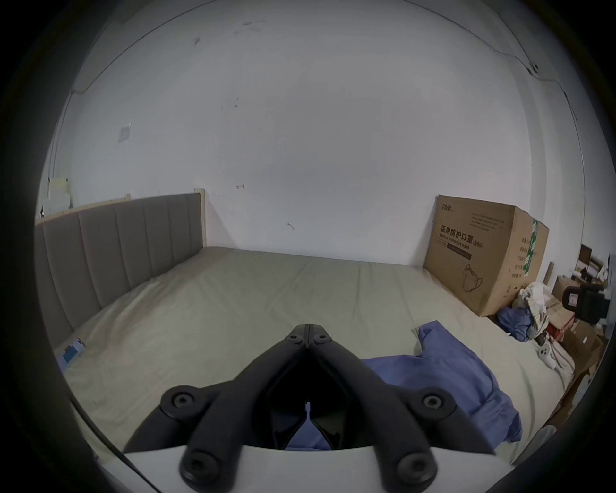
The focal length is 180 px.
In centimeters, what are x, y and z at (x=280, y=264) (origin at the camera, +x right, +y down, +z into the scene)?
(-14.4, 9.0, 94.1)

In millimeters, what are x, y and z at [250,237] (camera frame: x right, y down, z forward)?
(-367, -65, 1119)

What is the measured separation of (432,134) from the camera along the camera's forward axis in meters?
0.853

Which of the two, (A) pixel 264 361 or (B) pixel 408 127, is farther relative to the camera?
(B) pixel 408 127

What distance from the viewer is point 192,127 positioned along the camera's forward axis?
909 millimetres

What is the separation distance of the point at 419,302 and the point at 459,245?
0.427 meters

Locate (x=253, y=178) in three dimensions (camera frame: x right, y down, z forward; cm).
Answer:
(-33.2, -41.1, 101.4)

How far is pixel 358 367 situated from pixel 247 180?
1127 mm

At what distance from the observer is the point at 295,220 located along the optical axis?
107.7 centimetres

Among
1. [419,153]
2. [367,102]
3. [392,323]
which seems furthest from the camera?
[419,153]

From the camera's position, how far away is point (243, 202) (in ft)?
3.469

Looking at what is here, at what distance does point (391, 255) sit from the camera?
1.114 meters

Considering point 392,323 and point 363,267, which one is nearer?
point 392,323

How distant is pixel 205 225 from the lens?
1.096 metres

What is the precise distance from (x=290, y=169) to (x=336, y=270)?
2.053ft

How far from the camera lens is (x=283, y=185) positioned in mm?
1021

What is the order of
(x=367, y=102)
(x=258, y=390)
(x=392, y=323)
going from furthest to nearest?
(x=367, y=102)
(x=392, y=323)
(x=258, y=390)

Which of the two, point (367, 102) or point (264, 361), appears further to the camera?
point (367, 102)

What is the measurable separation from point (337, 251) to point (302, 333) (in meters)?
1.039

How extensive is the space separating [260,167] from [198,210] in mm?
470

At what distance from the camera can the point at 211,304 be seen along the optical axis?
21.41 inches

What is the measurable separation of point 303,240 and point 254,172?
51.7 centimetres

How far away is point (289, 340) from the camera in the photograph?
0.285 feet
